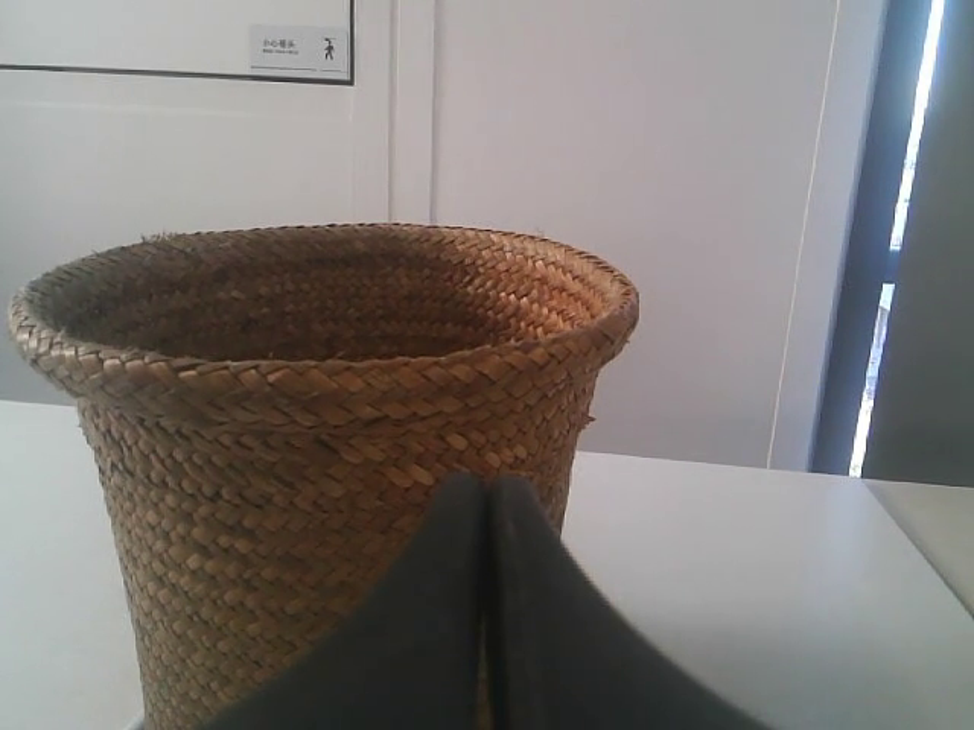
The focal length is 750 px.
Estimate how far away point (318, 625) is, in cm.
28.0
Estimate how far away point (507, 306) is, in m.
0.438
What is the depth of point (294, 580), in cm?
27.1
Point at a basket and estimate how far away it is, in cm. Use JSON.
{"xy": [282, 387], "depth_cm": 22.0}
